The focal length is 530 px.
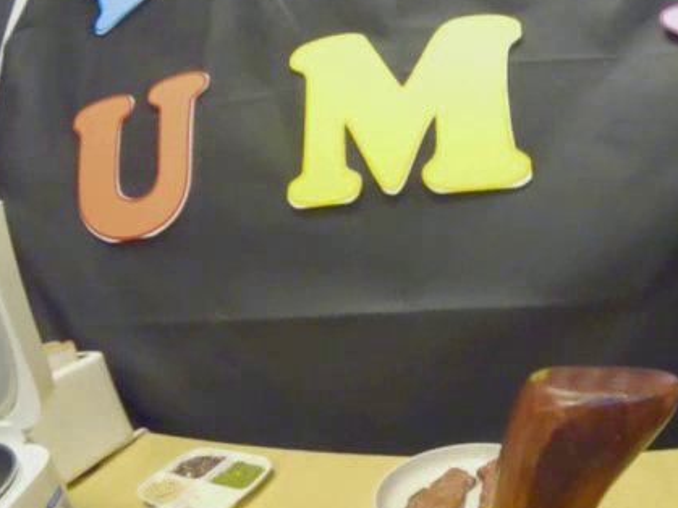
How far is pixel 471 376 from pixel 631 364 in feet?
0.713

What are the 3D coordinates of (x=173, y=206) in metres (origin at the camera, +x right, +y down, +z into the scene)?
(-0.273, -0.089, 0.812)

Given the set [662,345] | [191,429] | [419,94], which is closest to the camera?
[662,345]

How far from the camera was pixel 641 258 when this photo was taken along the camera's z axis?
0.574 m

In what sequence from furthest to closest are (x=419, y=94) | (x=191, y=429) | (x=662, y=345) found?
(x=191, y=429), (x=419, y=94), (x=662, y=345)

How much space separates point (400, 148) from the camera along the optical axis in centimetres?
69.9

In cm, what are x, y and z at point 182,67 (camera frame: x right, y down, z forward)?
(-29.4, -35.2, 80.8)

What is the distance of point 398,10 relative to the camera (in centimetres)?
69.7

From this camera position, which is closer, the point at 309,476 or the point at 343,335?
the point at 309,476

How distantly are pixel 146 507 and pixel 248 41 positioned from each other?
0.747 metres

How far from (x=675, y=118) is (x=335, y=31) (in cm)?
50.5

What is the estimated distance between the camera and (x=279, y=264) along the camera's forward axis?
75.5cm

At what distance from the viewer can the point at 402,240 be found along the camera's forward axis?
69.4 centimetres

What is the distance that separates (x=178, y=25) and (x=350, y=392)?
75.3 centimetres

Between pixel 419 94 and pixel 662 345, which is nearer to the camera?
pixel 662 345

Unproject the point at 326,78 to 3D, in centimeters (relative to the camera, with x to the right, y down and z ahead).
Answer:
(-3.6, -28.9, 73.4)

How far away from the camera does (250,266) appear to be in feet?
2.525

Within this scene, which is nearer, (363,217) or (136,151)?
(363,217)

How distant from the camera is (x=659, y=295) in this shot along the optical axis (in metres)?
0.571

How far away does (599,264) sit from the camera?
596 millimetres

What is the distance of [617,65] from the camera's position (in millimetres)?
583

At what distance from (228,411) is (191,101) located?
0.554 metres

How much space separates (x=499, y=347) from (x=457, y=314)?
0.074m
